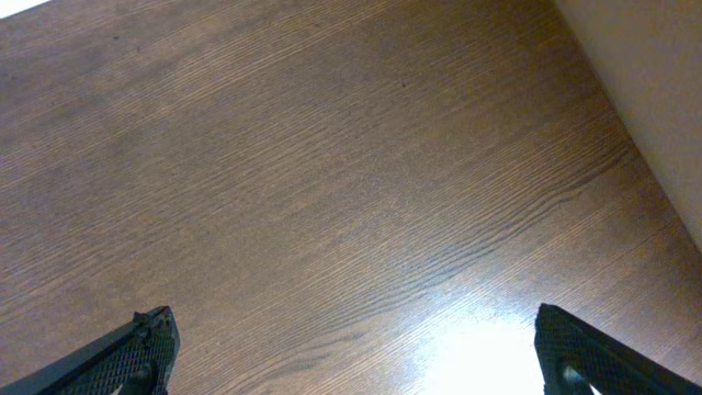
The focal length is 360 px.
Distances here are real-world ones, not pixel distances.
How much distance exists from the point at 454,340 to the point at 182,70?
14.89 inches

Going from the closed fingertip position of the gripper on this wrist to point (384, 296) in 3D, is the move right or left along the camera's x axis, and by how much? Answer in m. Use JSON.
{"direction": "right", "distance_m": 0.036}

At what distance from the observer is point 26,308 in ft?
1.01

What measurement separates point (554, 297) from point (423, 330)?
144 millimetres

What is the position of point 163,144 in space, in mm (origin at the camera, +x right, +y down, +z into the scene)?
(-176, -50, 339)

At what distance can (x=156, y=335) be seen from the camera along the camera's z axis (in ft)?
0.29

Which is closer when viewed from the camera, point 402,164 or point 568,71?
point 402,164

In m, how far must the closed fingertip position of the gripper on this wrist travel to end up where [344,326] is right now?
0.26

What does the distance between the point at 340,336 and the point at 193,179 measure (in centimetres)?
20.4

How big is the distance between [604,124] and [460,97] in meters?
0.17

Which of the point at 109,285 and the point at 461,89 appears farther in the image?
the point at 461,89

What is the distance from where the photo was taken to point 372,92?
0.37 m

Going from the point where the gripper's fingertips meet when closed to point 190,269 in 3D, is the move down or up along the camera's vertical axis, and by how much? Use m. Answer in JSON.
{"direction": "down", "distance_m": 0.033}

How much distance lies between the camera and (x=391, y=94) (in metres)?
0.37

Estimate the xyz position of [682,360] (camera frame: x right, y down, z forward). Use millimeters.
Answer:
(353, 173, 373)

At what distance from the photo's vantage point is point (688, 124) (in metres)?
0.34

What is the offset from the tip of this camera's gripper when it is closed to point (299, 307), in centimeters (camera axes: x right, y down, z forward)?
(-4.5, 7.0, 24.0)

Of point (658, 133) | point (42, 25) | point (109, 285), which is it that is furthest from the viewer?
point (658, 133)

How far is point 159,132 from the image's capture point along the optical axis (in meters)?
0.34

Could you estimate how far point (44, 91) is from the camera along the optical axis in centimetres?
33.3

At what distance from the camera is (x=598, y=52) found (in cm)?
39.7

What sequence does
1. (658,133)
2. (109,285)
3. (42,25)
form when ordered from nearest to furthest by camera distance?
(109,285) → (42,25) → (658,133)

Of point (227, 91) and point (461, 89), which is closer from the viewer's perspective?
point (227, 91)

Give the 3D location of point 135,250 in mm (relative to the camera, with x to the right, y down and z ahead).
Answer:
(-195, 50, 324)

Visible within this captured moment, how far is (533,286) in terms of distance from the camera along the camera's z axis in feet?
1.20

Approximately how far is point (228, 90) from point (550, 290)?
38.6 centimetres

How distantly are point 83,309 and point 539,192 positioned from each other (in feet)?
1.50
